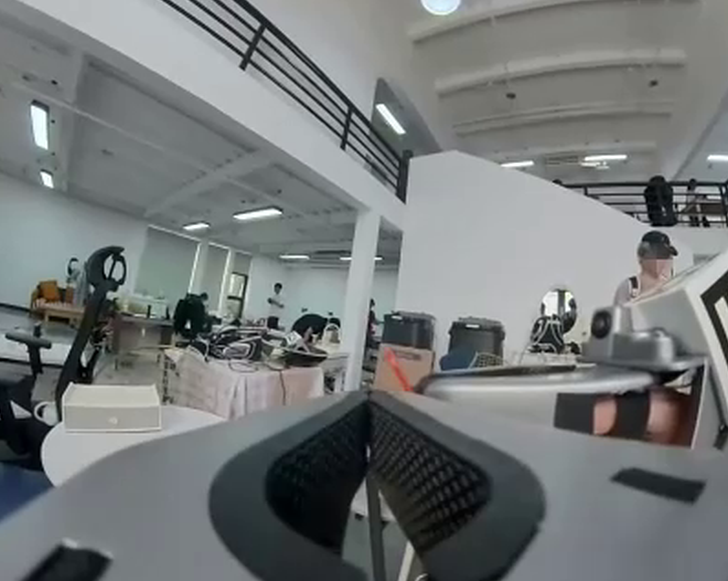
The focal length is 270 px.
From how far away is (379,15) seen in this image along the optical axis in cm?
347.9

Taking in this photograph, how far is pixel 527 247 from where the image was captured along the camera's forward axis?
3.443m

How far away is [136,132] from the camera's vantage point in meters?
2.350

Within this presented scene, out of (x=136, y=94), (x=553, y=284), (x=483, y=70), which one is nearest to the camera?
(x=136, y=94)

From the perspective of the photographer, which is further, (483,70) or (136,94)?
(483,70)

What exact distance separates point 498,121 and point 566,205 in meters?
4.047

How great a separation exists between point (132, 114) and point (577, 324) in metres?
5.713

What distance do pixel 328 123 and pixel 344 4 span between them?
2.244 m

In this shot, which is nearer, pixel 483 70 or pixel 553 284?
pixel 553 284

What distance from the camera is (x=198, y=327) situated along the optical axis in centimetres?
494.7

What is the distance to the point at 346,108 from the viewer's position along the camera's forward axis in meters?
3.225

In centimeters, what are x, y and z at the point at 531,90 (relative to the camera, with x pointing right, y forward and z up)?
(377.2, 463.6, 439.5)

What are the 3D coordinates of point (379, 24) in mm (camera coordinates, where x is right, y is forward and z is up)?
(259, 3531, 4606)

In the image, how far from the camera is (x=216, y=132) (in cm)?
244.9

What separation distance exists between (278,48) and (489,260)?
12.234 feet

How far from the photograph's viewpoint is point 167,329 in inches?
149.05

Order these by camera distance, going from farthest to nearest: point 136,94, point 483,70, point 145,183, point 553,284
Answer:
point 483,70, point 145,183, point 553,284, point 136,94

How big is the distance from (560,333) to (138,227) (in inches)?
306.38

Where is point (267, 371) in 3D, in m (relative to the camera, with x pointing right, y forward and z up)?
(-0.512, 1.433, -0.443)

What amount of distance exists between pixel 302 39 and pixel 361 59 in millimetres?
1252

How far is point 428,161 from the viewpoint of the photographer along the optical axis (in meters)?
4.306

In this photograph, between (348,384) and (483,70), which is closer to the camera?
(348,384)

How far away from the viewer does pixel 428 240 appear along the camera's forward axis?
4.124m
